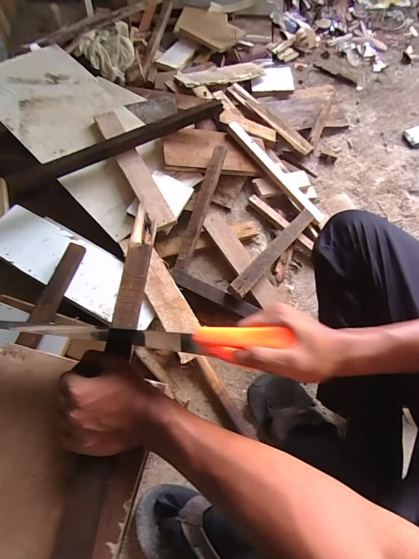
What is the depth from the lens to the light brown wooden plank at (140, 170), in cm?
70.6
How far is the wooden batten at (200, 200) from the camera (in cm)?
71.5
